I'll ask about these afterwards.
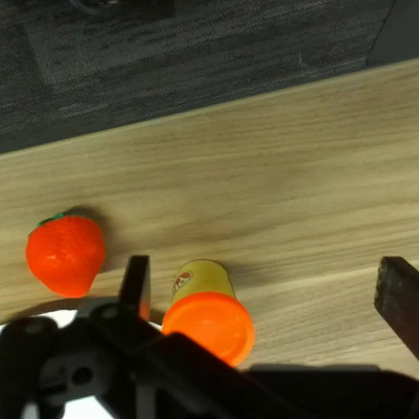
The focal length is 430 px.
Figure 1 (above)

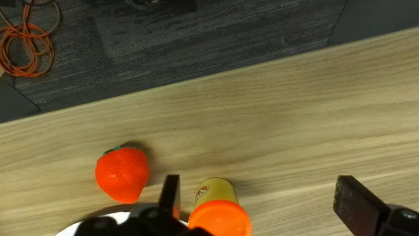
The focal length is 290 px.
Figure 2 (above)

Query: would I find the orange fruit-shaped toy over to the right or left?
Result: left
